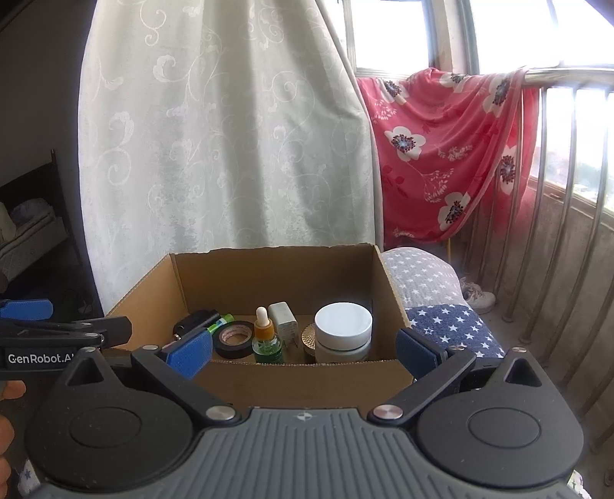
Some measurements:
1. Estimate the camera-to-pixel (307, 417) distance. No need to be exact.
56 mm.
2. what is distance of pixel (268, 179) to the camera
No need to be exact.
987 mm.
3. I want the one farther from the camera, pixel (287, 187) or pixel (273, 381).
Pixel (287, 187).
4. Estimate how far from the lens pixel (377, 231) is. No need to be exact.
1303 mm.
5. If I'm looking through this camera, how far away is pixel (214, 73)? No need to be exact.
767 mm.
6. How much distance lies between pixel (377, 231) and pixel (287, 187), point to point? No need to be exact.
486 mm.
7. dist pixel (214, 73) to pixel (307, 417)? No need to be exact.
1014 mm.
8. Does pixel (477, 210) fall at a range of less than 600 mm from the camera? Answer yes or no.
No.
